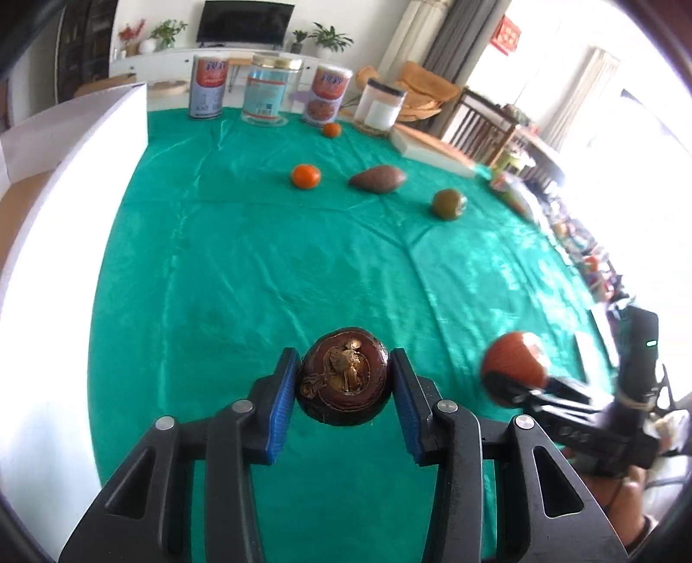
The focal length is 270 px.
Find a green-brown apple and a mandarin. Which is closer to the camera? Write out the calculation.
Green-brown apple: pixel (449, 203), depth ~ 34.0 cm
Mandarin: pixel (306, 175), depth ~ 28.6 cm
Comparison: 28.6 < 34.0
Closer: mandarin
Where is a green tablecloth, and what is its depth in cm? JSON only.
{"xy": [242, 268], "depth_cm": 21.2}
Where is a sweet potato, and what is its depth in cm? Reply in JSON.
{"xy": [377, 179], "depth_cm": 32.1}
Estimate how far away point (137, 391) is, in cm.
12.8
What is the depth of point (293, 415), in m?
0.160
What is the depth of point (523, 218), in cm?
54.3
